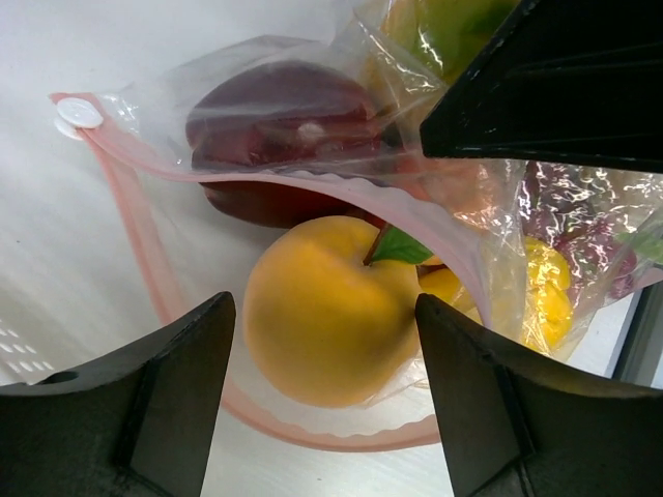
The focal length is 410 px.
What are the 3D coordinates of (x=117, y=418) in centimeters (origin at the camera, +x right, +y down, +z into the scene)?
(-3.6, 2.8, 6.6)

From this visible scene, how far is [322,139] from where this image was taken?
15.2cm

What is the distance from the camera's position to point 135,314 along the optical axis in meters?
0.210

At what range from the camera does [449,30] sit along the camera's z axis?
0.141 meters

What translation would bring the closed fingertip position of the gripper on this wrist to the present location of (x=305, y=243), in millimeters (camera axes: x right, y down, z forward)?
(-9, -22, 2)

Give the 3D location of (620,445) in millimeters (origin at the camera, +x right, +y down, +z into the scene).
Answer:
(37, 25, 51)

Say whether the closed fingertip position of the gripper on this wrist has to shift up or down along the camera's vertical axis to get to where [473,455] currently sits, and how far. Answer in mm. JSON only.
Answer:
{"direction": "down", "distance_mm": 27}

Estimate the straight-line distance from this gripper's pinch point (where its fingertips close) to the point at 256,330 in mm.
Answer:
28

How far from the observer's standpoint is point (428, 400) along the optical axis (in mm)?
221

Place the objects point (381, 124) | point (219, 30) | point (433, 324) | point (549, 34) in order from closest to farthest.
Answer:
point (549, 34)
point (433, 324)
point (381, 124)
point (219, 30)

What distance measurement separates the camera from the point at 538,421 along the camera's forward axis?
64 mm

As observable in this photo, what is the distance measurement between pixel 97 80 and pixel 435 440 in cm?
27.6

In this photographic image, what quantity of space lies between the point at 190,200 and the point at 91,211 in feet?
0.170

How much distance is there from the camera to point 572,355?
0.777ft

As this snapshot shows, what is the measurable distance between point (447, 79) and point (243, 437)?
0.191 m

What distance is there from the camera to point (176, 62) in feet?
0.773

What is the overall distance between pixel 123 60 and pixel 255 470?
23.9 centimetres

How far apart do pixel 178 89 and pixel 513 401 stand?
0.236 metres

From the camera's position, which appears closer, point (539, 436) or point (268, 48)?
point (539, 436)

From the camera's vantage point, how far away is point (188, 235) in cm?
22.0

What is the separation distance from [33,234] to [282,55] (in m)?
0.171

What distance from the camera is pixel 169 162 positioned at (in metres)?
0.223

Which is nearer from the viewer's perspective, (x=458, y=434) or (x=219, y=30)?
(x=458, y=434)

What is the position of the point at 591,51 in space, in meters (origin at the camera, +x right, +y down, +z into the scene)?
(0.062, -0.048, 0.096)

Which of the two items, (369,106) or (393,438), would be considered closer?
(369,106)

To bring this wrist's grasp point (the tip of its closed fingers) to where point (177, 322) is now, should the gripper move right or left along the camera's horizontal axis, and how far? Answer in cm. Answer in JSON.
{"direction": "left", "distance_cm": 4.1}

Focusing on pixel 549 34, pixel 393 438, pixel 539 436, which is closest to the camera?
pixel 539 436
